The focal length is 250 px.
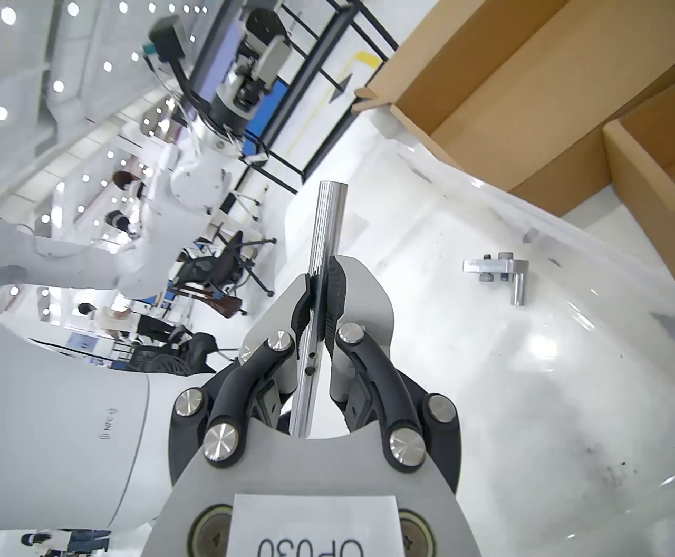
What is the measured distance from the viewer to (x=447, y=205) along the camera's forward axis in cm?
26.8

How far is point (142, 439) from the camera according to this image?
31.0 cm

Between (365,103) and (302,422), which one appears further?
(365,103)

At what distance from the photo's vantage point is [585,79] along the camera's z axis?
0.635 ft

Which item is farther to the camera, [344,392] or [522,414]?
[522,414]

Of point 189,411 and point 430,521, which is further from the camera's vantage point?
point 189,411

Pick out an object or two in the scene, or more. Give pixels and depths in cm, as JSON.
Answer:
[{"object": "small metal bracket", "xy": [498, 268], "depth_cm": 18.6}, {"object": "thin shiny metal rod", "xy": [327, 227], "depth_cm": 11.7}]

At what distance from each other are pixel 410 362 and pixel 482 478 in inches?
3.90

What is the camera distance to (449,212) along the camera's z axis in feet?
0.861

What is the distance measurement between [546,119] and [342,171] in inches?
13.03

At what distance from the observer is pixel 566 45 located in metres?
0.215

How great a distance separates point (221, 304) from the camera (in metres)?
2.335

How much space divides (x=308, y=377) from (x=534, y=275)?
18.2cm

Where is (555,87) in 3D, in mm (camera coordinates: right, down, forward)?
(215, -170, 214)

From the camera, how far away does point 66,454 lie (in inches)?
10.19

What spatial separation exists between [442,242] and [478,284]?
61 millimetres

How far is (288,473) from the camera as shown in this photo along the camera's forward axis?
0.175 ft

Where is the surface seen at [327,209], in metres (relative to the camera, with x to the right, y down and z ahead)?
(0.000, -0.027, 0.116)
